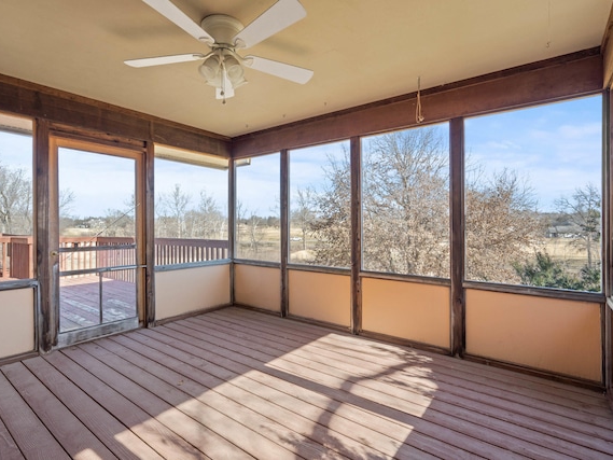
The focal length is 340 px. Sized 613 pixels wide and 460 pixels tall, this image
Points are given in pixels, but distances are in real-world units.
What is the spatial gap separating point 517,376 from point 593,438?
840 millimetres

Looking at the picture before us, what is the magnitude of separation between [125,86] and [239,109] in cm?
122

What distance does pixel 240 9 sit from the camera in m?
2.09

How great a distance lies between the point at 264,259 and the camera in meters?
5.02

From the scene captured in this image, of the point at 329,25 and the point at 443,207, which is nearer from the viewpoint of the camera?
the point at 329,25

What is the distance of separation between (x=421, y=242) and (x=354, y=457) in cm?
229

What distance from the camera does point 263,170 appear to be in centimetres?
505

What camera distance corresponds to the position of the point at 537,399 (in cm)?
255

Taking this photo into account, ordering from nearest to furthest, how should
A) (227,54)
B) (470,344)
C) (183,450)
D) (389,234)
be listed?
(183,450)
(227,54)
(470,344)
(389,234)

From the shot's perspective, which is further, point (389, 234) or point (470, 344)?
point (389, 234)

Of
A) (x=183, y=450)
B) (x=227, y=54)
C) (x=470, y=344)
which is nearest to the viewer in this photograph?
(x=183, y=450)

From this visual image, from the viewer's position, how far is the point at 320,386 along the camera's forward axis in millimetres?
2712

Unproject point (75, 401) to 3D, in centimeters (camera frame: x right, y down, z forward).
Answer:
(-170, 126, 242)

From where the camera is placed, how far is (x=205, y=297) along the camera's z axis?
16.2 feet

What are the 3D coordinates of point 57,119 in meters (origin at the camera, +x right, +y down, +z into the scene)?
(-2.56, -1.14, 3.37)

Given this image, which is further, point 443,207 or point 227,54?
point 443,207

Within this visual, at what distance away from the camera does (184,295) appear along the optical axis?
4.66 metres

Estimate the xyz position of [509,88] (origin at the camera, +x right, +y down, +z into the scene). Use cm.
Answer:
(180, -125, 304)

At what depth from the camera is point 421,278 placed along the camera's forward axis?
357 cm

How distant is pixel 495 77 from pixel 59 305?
15.8 ft

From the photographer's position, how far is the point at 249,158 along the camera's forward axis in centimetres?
519

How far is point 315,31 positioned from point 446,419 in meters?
2.80

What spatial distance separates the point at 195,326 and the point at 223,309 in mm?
876
